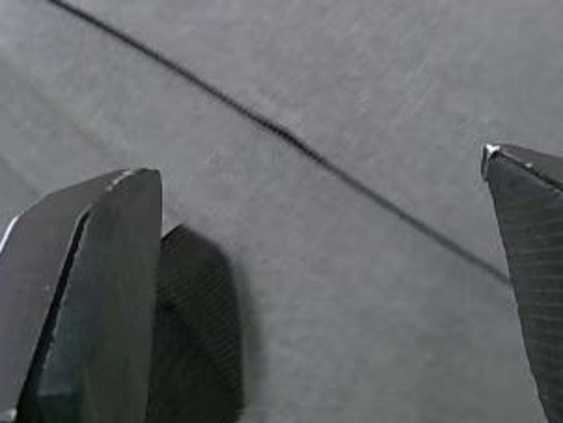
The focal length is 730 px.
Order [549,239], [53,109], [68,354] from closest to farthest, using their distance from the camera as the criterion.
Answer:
[68,354] < [549,239] < [53,109]

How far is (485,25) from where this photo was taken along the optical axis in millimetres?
221

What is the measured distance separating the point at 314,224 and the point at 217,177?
3.0 cm

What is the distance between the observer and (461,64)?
0.700 ft

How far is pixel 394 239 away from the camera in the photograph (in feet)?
0.623

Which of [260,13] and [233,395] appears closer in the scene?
[233,395]

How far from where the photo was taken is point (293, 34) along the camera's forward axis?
0.736ft

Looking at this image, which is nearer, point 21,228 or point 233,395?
point 21,228

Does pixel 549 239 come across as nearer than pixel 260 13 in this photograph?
Yes

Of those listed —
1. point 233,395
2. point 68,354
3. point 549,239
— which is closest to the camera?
point 68,354

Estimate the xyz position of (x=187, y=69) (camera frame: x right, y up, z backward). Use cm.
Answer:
(-2.9, 4.3, -22.0)

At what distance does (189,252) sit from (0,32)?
11.6 centimetres

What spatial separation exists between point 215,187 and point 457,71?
0.255 ft

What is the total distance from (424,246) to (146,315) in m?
0.114

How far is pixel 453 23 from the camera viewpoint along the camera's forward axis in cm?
22.2

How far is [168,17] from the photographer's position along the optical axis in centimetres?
23.4

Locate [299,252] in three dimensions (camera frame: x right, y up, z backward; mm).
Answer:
(4, -10, -191)

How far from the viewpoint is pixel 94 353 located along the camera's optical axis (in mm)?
63

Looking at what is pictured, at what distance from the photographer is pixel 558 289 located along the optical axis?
0.082 meters

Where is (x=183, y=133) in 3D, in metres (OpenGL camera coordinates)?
(-0.028, 0.023, -0.211)

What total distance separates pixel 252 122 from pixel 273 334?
62mm

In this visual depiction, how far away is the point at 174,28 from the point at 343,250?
0.307ft

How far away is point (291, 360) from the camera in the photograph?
0.179m
